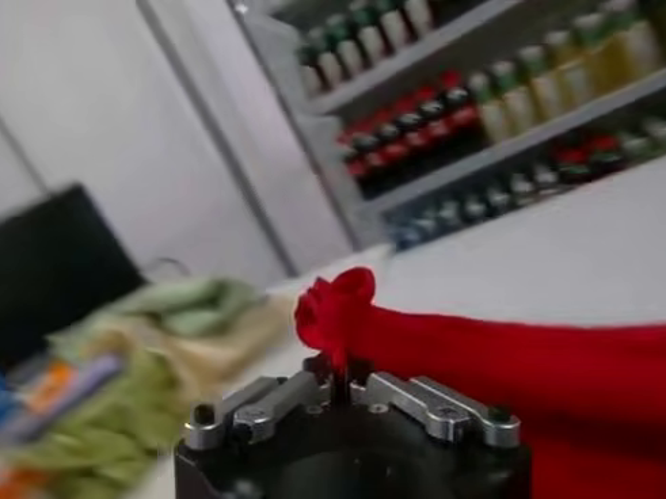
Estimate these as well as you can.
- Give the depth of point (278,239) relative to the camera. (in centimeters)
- around 230.9 centimeters
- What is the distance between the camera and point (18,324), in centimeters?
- around 131.7 centimeters
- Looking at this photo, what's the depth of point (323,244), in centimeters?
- around 227.1 centimeters
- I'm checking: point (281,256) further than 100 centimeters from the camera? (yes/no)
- yes
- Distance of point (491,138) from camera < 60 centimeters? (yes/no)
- no
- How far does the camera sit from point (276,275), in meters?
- around 2.392 meters
